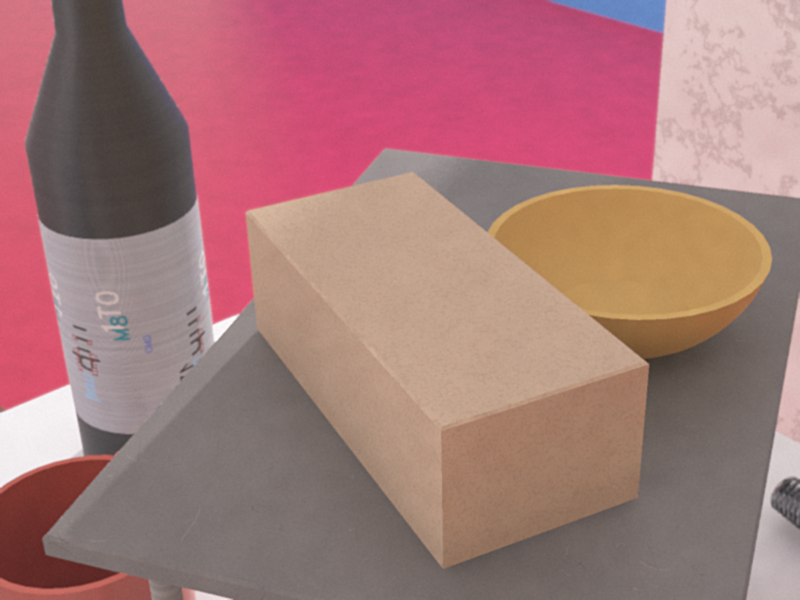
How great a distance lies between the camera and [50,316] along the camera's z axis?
8.728ft

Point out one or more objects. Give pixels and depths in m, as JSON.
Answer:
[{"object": "box", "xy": [447, 364], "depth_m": 0.351}]

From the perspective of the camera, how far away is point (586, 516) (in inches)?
14.42

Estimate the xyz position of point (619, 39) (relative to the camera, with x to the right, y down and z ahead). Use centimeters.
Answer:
(68.4, -81.1, 401.7)

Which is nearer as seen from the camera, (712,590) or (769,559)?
(712,590)

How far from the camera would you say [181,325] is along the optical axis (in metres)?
0.63

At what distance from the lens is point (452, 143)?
3.36 m

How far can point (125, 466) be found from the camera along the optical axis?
39.4 cm

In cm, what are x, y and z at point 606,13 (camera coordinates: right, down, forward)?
(67.2, -93.3, 419.9)

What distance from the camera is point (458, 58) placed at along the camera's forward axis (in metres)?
3.91

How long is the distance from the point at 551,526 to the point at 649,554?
2.8cm

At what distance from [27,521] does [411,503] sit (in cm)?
24.9

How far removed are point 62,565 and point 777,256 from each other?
330 millimetres

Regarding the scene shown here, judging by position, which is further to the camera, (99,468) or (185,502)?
(99,468)

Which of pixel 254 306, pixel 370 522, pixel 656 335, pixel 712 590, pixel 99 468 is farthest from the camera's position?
pixel 99 468

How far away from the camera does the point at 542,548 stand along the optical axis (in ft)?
1.17

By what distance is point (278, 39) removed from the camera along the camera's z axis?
4.11 meters

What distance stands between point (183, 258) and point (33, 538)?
14.8cm
